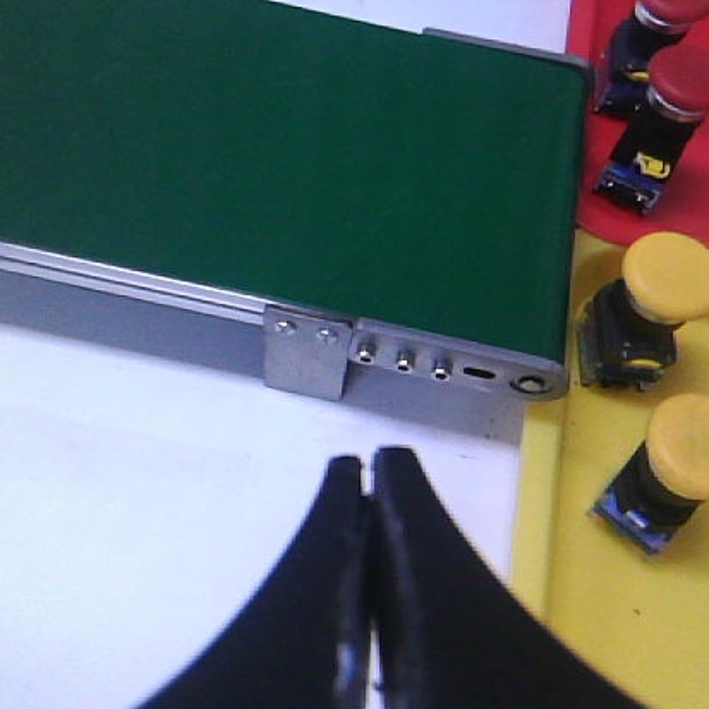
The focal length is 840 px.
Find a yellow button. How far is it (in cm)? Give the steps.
Position in the image: (701, 443)
Opposite edges: (702, 395), (702, 500)
Apparent span = 500 − 395 = 105 px
Actual span ≈ 3.5 cm
Distance from the camera = focal length × actual span / apparent span = 840 × 3.5 / 105 = 28.0 cm
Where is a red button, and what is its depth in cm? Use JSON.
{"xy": [689, 76], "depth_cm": 36.9}
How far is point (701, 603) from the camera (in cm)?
33.0
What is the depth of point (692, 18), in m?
0.40
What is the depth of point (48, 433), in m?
0.34
